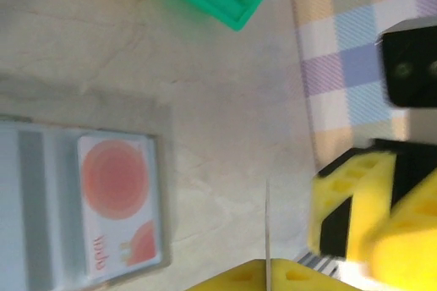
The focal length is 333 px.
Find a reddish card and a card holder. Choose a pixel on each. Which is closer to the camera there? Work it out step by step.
Reddish card: pixel (119, 202), depth ~ 22.0 cm
Card holder: pixel (51, 218), depth ~ 17.9 cm
Comparison: 17.9 < 22.0
Closer: card holder
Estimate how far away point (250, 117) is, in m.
0.450
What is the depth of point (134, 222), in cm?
22.8
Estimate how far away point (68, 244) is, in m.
0.186
